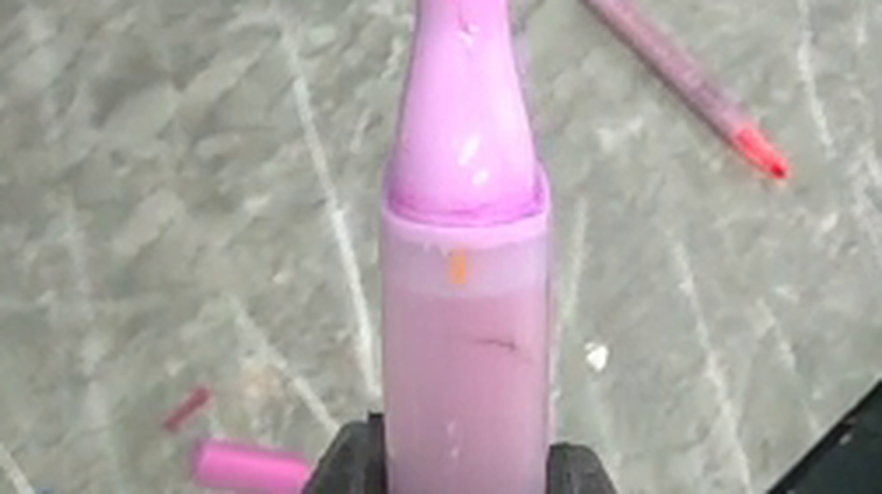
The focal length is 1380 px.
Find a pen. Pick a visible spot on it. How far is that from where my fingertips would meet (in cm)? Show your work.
Where the fingertips would meet: at (490, 470), depth ≈ 14.9 cm
Pen: at (467, 299), depth ≈ 11.0 cm
Ahead = object depth - fingertip depth = 11.0 - 14.9 = -3.9 cm
Right of the fingertips ≈ 0.0 cm
Down from the fingertips ≈ -1.8 cm
Distance = √(ahead² + right² + down²) = √((-3.9)² + 0.0² + (-1.8)²) = 4.3 cm
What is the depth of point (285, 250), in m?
0.399
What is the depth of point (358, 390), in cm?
39.8
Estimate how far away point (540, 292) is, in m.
0.113
